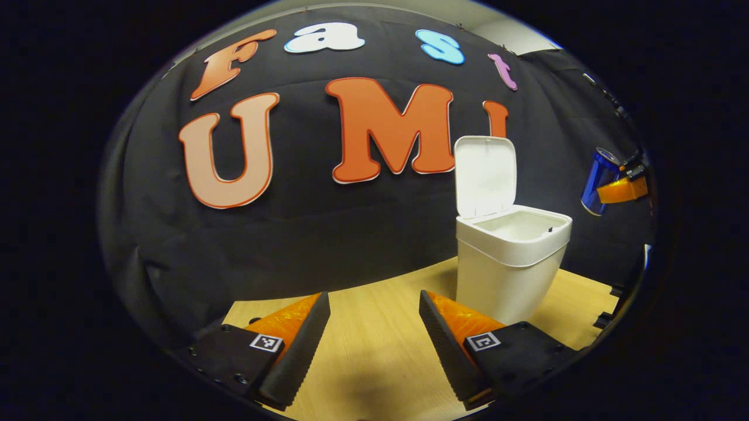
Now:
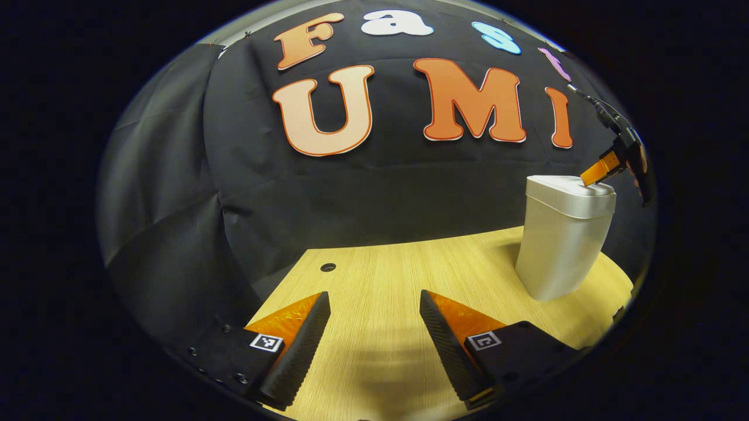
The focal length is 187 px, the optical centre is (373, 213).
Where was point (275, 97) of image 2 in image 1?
[180, 135]
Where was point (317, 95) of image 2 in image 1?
[218, 132]
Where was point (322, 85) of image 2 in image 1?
[224, 120]
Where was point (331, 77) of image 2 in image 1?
[233, 110]
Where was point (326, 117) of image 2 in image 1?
[227, 160]
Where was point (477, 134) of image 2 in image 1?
[397, 170]
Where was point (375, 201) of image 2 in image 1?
[286, 255]
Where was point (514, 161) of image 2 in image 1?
[444, 193]
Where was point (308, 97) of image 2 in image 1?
[209, 136]
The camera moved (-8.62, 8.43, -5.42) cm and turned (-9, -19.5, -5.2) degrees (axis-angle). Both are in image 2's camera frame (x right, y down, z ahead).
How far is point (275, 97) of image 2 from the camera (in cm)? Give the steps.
Same point in image 1: (180, 135)
Lens distortion: too large to triangulate
Depth by eye ≈ 45.3 cm
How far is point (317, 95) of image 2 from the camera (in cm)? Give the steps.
Same point in image 1: (218, 132)
Lens distortion: too large to triangulate
Depth by eye ≈ 45.9 cm
